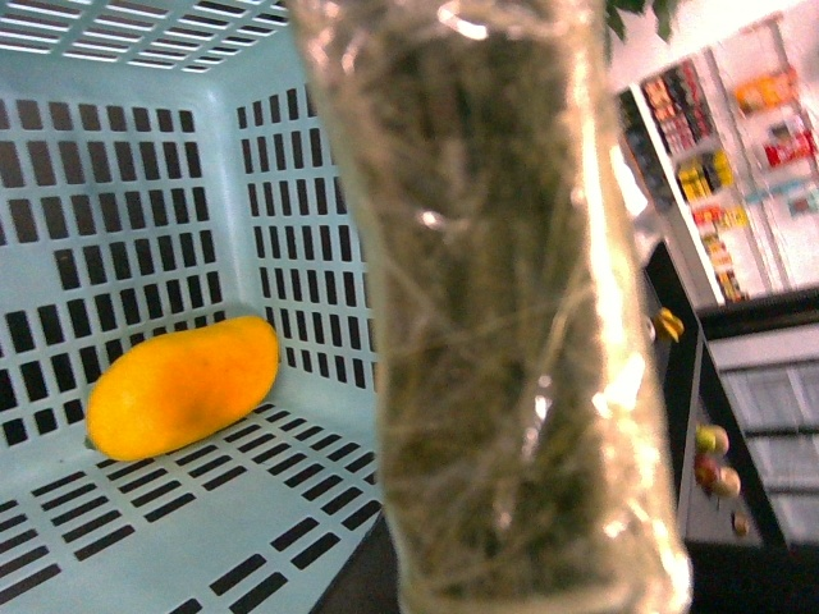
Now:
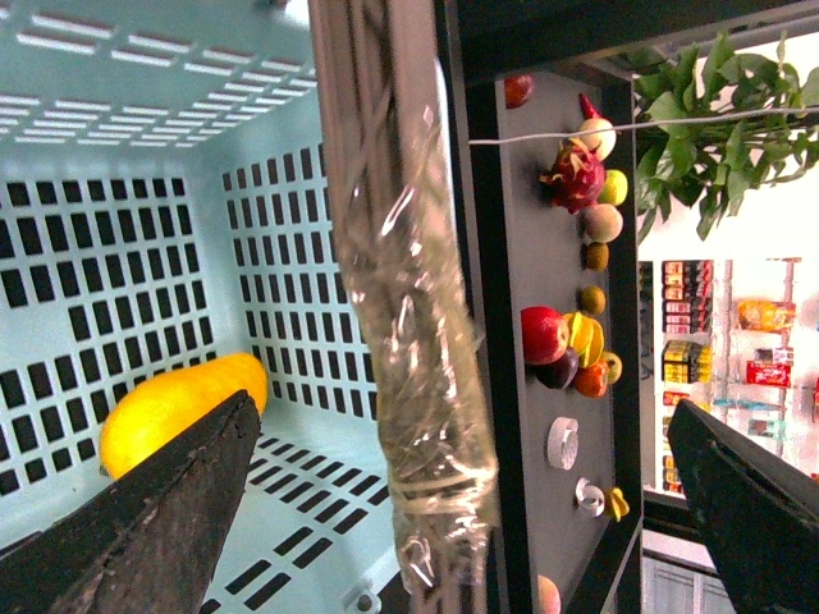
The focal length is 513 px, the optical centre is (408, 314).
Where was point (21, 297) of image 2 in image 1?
out of view
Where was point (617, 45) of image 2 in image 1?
out of view
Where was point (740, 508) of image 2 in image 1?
on the gripper
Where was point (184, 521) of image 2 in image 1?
on the gripper
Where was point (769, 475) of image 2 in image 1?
on the gripper
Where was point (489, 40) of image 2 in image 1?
out of view
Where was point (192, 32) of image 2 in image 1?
out of view
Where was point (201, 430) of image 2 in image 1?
on the gripper
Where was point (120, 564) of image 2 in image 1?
on the gripper
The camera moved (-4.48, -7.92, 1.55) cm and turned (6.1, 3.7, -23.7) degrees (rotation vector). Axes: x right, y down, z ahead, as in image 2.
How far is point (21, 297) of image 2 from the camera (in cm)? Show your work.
Same point in image 1: out of view, so can't triangulate
Estimated depth ≈ 29.1 cm
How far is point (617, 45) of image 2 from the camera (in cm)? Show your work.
Same point in image 1: out of view, so can't triangulate
Estimated depth ≈ 50.2 cm
